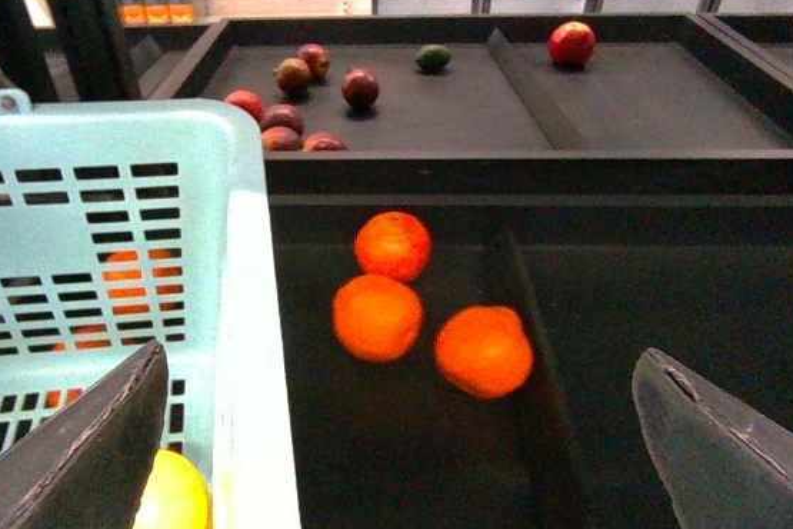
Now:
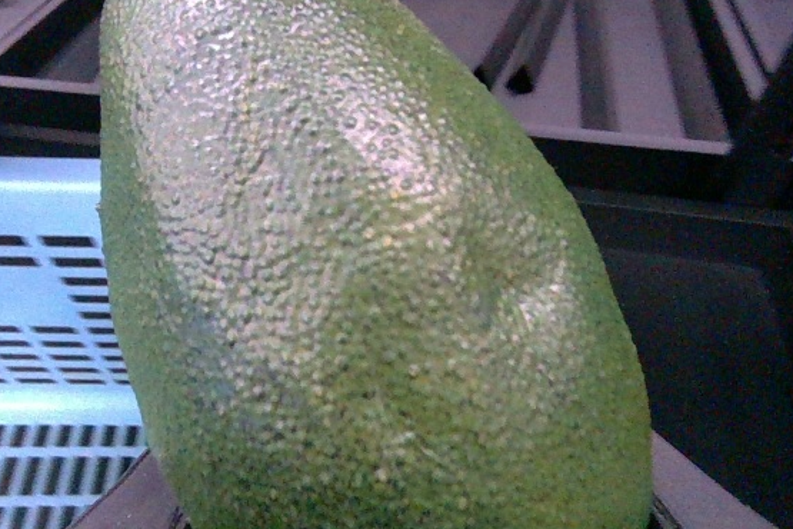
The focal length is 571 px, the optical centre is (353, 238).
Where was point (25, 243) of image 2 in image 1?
[64, 175]
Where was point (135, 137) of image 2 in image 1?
out of view
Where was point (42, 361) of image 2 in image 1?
[56, 319]
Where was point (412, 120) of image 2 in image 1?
out of view
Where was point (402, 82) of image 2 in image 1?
out of view
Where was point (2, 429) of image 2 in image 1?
[9, 395]
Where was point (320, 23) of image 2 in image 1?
out of view
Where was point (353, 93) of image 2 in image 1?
out of view
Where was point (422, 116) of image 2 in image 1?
out of view
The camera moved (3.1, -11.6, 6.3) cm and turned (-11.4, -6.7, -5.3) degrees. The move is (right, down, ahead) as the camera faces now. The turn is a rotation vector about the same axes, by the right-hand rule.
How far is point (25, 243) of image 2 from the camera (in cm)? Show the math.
Same point in image 1: (64, 175)
Lens distortion: small
Corrected for the turn = (64, 175) rotated by (11.4, 6.7, 5.3) degrees = (145, 38)
Parallax in y = 38 - 243 = -205 px
Pixels from centre = 38 - 238 = -200 px
Depth = (focal length * move down - pixels from centre * move ahead) / parallax = (571 * (-11.6) - (-200) * 6.3) / (-205) = (-6623.6 - (-1260)) / (-205) = -5363.6 / (-205) = 26.2 cm
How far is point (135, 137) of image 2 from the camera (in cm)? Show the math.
Same point in image 1: out of view, so can't triangulate
Depth by eye ~ 6.5 cm
